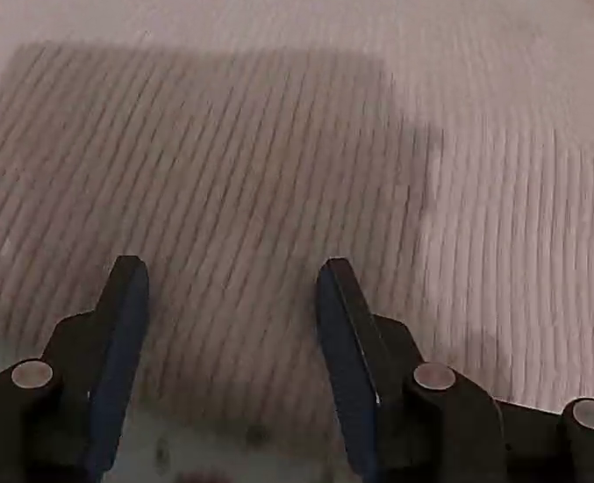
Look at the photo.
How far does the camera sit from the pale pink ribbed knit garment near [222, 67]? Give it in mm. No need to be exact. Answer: 163
